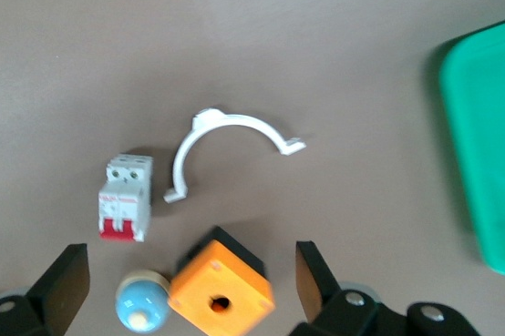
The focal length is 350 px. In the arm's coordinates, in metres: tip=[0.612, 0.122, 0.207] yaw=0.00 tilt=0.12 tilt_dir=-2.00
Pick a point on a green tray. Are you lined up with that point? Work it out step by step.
Green tray: at (473, 66)
Going straight down, the gripper lands at: (212, 133)
Offset right in the image ≈ 0.255 m
Offset up in the image ≈ 0.067 m
Image right, in the arm's axes = (cos(yaw), sin(yaw)) = (cos(0.00), sin(0.00)) = (1.000, 0.000)
Image up, in the arm's axes = (-sin(yaw), cos(yaw)) = (0.000, 1.000)
Move = offset right × image right + offset up × image up = 0.255 × (1.000, 0.000) + 0.067 × (0.000, 1.000) = (0.255, 0.067) m
Target = tip + move = (0.612, 0.122) + (0.255, 0.067) = (0.867, 0.189) m
Distance to move = √(0.255² + 0.067²) = 0.264 m
Lined up (within 0.02 m)? 0.264 ≥ 0.02, so no
